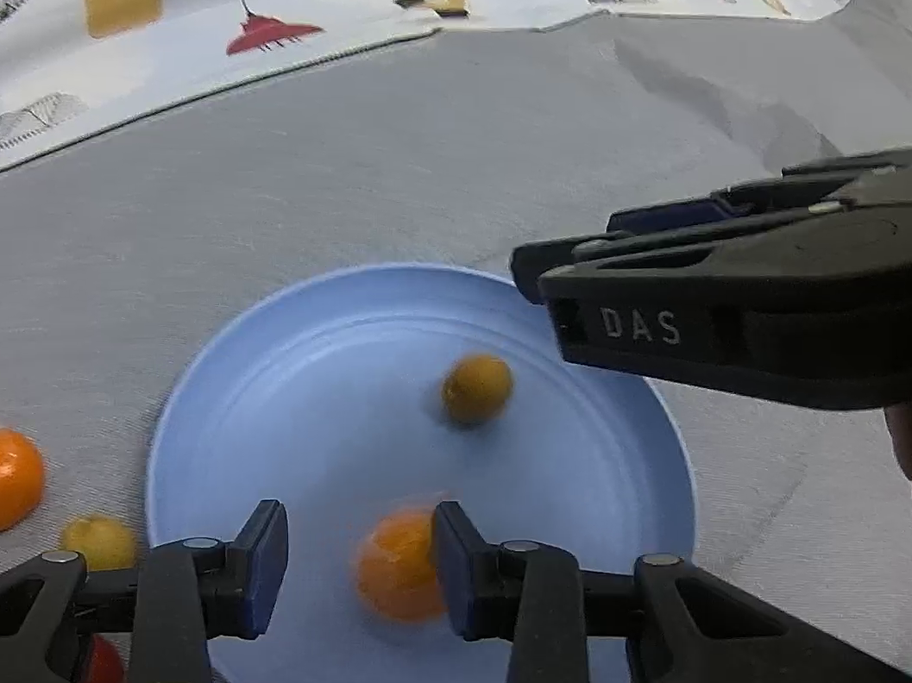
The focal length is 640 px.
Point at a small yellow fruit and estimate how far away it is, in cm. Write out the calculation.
Position in the image: (475, 388)
Opposite edges: (442, 406), (511, 371)
Size in the image = √((511 − 442)² + (406 − 371)²) = 77 px
Real size ≈ 3.1 cm
Distance from the camera = focal length × real size / size in the image = 640 × 3.1 / 77 = 25.8 cm
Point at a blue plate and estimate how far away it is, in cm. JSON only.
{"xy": [312, 406], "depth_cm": 25.7}
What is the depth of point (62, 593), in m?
0.080
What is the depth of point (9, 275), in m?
0.294
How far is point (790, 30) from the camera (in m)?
0.625
